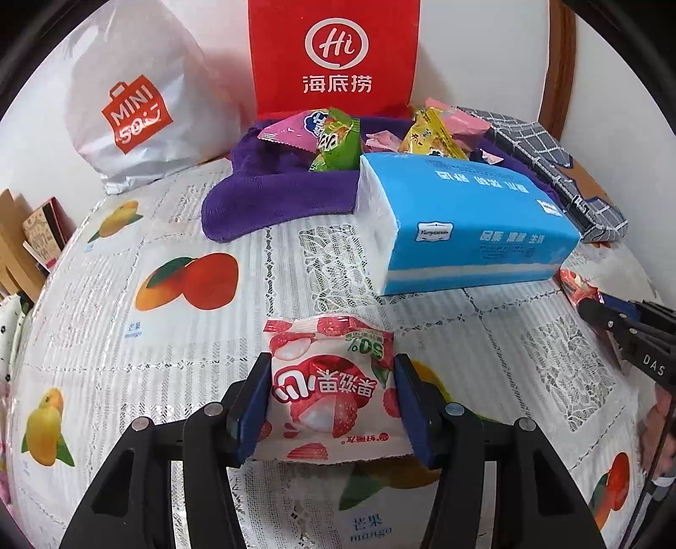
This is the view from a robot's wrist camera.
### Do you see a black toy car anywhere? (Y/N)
N

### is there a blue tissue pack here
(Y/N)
Y

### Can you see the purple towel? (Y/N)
Y

